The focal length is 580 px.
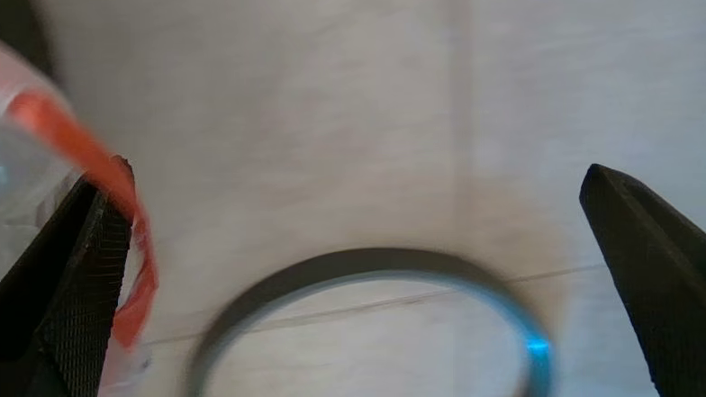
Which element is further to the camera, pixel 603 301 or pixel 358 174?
pixel 603 301

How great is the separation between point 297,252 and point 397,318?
0.085 meters

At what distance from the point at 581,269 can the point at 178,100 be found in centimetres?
27.0

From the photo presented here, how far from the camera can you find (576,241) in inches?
14.50

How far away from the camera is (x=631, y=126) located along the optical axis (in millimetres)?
330

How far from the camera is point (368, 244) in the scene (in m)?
0.344

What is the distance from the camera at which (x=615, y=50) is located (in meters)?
0.305

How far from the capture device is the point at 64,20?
25.4 centimetres

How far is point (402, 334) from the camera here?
15.11 inches

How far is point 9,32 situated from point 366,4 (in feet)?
0.539

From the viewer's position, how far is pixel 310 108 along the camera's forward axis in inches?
11.62

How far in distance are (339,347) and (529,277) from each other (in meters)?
0.131

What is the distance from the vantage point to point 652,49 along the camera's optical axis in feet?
1.010

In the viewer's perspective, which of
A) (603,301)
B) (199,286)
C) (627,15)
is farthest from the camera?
(603,301)

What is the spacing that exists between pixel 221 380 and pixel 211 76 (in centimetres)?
20.8

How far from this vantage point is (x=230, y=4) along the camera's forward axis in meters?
0.263

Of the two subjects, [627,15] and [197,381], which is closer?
[627,15]

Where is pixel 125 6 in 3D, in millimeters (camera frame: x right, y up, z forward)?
(-103, 87, 256)

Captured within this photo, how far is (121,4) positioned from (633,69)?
0.851ft

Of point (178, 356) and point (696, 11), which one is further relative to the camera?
point (178, 356)

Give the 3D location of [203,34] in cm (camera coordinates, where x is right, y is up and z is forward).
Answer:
(-7.1, 7.7, 26.7)

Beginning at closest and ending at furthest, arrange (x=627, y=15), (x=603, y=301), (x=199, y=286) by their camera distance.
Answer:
(x=627, y=15) → (x=199, y=286) → (x=603, y=301)

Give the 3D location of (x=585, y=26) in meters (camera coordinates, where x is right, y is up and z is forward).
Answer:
(0.115, 0.086, 0.295)
